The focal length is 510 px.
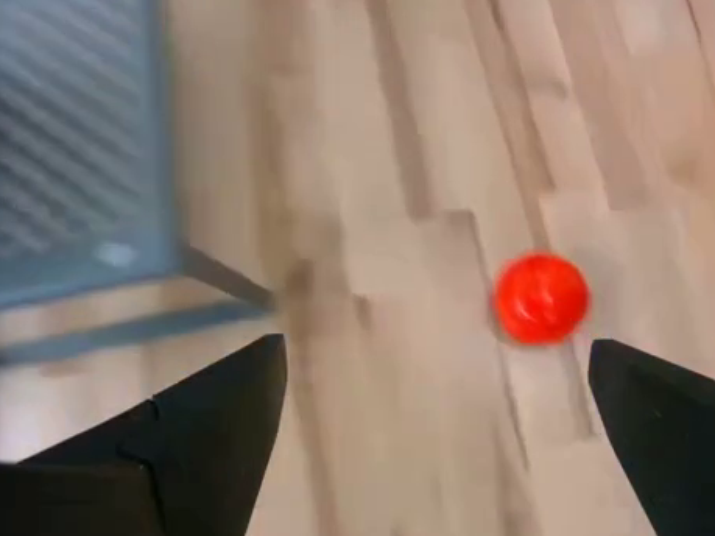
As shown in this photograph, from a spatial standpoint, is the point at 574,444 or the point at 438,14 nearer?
the point at 574,444

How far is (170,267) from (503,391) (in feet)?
0.67

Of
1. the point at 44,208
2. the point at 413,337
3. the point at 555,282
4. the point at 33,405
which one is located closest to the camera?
the point at 44,208

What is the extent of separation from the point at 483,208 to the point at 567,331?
0.10 metres

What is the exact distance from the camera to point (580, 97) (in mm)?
336

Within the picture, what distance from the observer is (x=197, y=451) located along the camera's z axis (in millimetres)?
70

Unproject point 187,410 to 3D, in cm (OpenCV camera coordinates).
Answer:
(-2.4, 2.0, 7.3)

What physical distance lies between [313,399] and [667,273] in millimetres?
236

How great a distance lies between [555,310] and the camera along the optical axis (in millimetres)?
270

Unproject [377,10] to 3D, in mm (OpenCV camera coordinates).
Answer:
(16, -192, 374)

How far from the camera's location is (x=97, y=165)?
22.1 centimetres

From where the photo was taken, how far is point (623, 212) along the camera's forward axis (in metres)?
0.31

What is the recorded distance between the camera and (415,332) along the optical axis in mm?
319

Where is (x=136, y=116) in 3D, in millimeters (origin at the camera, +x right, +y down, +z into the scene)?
(-95, -66, 224)

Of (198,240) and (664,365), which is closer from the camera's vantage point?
(664,365)

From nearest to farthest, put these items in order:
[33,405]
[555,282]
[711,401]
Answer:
[711,401], [555,282], [33,405]

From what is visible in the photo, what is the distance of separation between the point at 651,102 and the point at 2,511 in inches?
15.31

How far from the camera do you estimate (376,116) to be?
0.36 m

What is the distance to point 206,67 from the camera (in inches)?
15.16

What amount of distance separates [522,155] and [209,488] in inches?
12.23

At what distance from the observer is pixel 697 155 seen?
1.033ft

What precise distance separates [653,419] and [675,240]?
0.27 metres

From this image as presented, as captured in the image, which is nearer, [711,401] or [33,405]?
[711,401]
